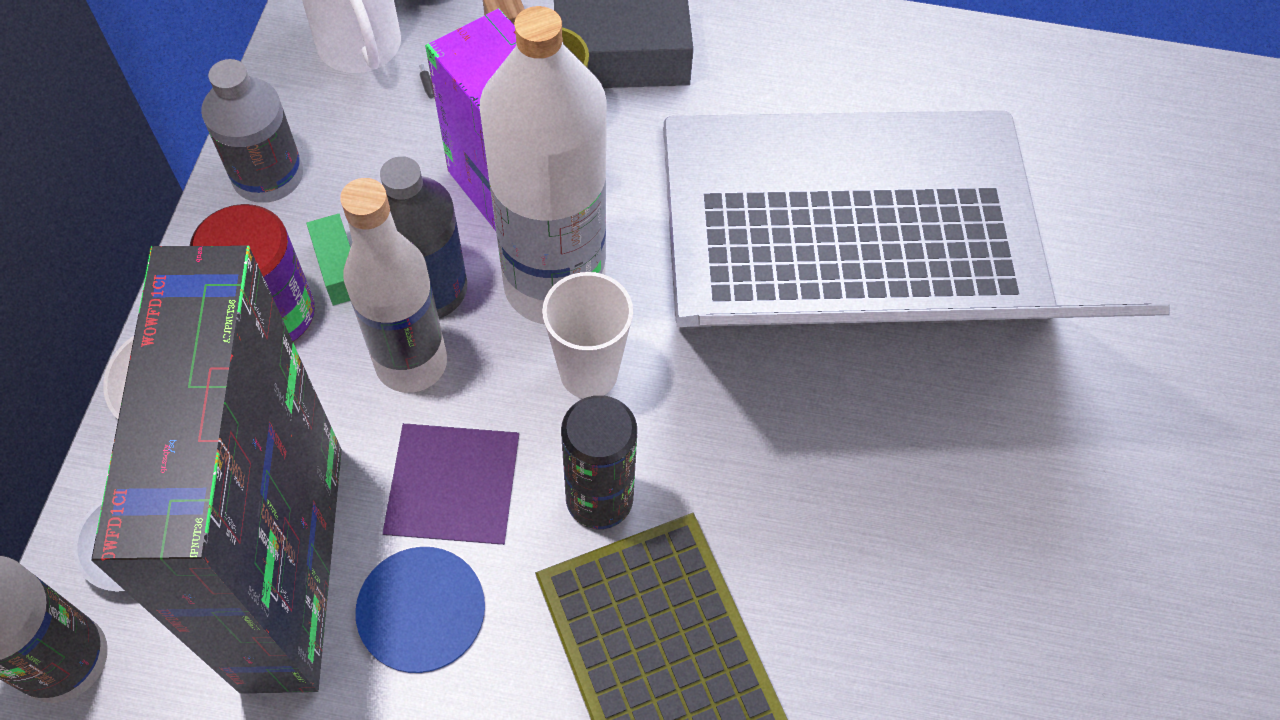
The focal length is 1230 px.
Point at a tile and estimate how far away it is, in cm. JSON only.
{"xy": [452, 484], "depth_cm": 96.7}
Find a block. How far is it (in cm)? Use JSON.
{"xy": [331, 254], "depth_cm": 102.9}
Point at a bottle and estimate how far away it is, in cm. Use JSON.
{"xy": [251, 134], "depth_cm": 101.1}
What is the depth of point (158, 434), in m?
0.663
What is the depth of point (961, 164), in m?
1.117
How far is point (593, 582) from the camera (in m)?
0.918
